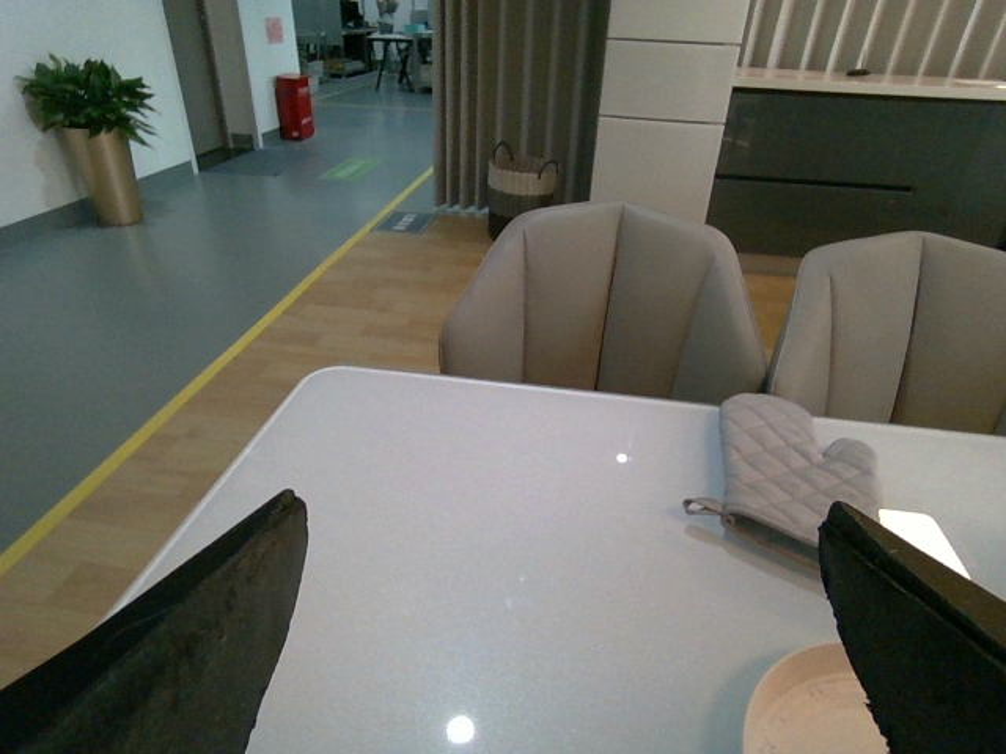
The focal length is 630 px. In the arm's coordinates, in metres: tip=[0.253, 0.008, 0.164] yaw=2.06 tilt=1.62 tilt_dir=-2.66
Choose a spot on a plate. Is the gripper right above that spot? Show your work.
Plate: at (808, 702)
Spot straight below the gripper: below the image
Gap right in the image ~ 0.214 m
Gap up in the image ~ 0.199 m
Image right, in the arm's axes = (cos(yaw), sin(yaw)) = (cos(2.06), sin(2.06)) = (-0.470, 0.883)
Image up, in the arm's axes = (-sin(yaw), cos(yaw)) = (-0.883, -0.470)
Move = gap right * image right + gap up * image up = 0.214 * (-0.470, 0.883) + 0.199 * (-0.883, -0.470) = (-0.276, 0.095) m
Goal = tip + move = (0.253, 0.008) + (-0.276, 0.095) = (-0.023, 0.103) m
Length of the move = sqrt((-0.276)**2 + 0.095**2) = 0.292 m
Lined up (within 0.02 m)? 0.292 >= 0.02, so no
